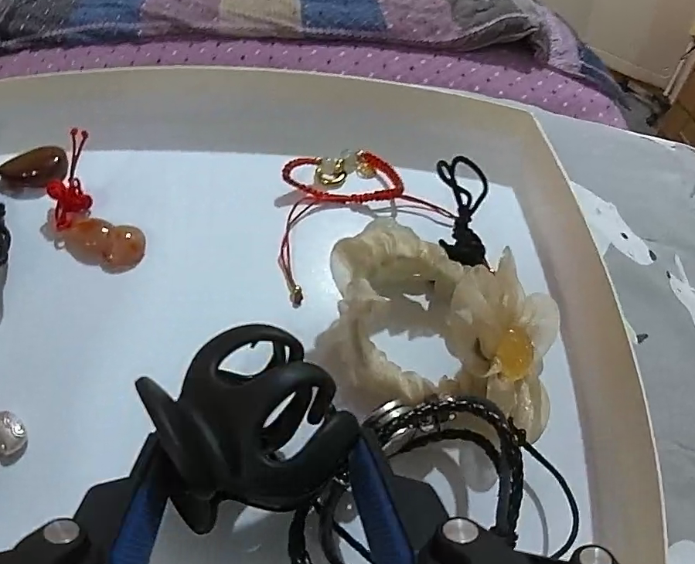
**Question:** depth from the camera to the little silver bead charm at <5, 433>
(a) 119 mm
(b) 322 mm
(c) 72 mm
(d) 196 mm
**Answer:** a

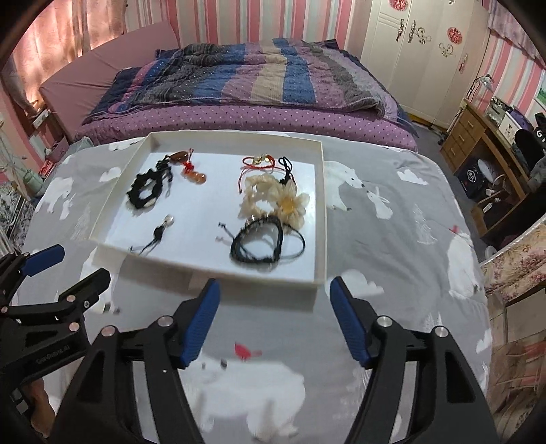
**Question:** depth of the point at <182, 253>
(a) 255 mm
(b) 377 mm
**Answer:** a

